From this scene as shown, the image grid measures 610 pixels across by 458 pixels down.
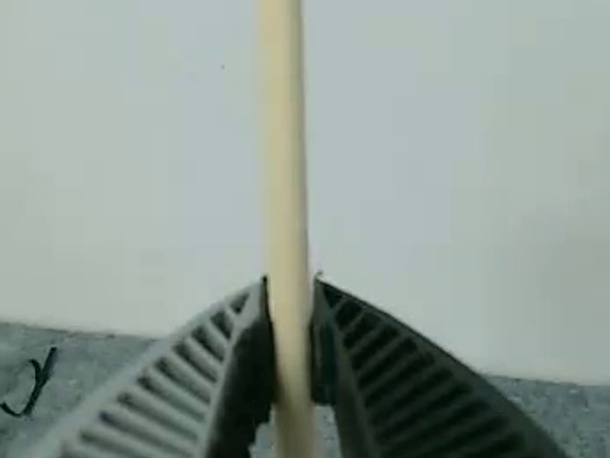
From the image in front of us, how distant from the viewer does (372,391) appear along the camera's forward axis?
10.2cm

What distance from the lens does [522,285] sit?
40.6 cm

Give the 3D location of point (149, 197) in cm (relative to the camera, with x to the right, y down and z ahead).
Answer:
(-8.3, -1.7, 43.3)

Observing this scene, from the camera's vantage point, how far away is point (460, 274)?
0.412 m

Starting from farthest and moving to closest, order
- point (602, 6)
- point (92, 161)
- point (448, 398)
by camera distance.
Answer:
point (92, 161) > point (602, 6) > point (448, 398)

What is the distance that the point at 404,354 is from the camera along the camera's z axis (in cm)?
11.0

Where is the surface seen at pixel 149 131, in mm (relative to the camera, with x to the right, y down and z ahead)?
(-79, -50, 409)

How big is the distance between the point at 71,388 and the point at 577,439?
0.857ft

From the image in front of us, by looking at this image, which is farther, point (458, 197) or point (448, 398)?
point (458, 197)

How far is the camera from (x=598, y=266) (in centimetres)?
38.9

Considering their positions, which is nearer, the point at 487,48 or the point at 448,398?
the point at 448,398

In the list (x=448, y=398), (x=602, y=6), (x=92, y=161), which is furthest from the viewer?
(x=92, y=161)

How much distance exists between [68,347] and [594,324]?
0.285 m

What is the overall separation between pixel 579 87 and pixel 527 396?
16.7 centimetres

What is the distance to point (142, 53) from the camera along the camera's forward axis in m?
0.383

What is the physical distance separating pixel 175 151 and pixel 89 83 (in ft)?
0.175

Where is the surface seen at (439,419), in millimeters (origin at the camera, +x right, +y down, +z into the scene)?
(16, 22, 96)

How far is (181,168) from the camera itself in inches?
16.41

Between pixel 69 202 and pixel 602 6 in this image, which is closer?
pixel 602 6

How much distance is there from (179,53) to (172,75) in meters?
0.013

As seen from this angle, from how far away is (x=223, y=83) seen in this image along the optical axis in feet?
1.253

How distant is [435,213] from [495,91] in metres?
0.072

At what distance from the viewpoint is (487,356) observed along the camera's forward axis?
0.435 m
